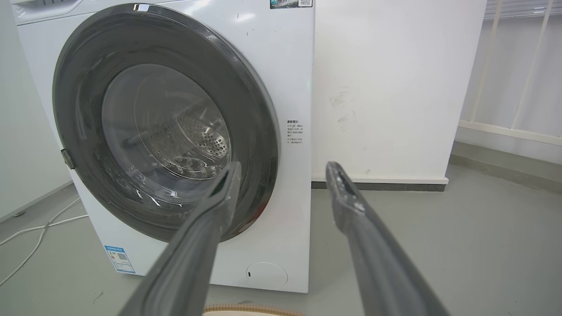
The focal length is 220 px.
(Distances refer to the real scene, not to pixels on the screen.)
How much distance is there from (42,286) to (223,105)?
96.2 cm

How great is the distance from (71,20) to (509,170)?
6.254 ft

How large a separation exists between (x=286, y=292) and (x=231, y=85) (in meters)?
0.628

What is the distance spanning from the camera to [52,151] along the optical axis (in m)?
1.169

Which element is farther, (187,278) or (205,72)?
(205,72)

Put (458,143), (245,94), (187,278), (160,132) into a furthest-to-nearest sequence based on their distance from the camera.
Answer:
(458,143) → (160,132) → (245,94) → (187,278)

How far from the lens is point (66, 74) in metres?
0.412

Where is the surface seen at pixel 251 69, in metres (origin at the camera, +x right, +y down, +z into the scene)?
(-0.048, -0.147, 0.367)

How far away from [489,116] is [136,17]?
180.3 centimetres

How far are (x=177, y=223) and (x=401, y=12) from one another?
3.535 feet

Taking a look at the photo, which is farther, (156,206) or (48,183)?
(48,183)

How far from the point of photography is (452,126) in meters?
0.981

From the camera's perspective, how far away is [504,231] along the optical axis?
81.6 centimetres

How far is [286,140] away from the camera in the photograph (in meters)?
0.432

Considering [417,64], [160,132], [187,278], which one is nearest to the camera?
[187,278]

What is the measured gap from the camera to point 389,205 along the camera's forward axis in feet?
3.397

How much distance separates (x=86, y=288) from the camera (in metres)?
0.691

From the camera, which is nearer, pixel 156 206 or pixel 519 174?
pixel 156 206

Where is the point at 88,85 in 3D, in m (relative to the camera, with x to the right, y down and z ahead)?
(-0.388, -0.143, 0.427)

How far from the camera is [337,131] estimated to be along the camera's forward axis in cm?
106.6

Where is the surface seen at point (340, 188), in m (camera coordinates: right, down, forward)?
(0.026, 0.014, 0.092)

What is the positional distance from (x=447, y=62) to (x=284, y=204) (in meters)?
0.935

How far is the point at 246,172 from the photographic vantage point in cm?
42.1
